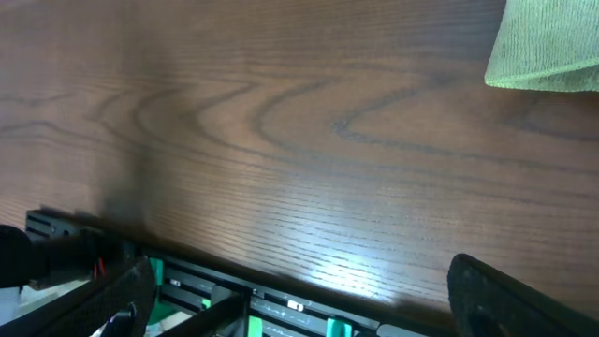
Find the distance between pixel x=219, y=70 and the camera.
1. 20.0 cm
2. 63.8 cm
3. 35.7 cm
3. 35.7 cm
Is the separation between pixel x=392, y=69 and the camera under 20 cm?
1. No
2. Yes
1. No
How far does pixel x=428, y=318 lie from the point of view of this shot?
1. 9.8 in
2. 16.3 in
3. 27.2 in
1. 9.8 in
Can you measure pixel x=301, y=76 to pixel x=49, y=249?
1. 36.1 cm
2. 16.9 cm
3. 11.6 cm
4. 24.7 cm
1. 36.1 cm
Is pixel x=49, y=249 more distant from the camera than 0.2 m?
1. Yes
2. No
1. Yes
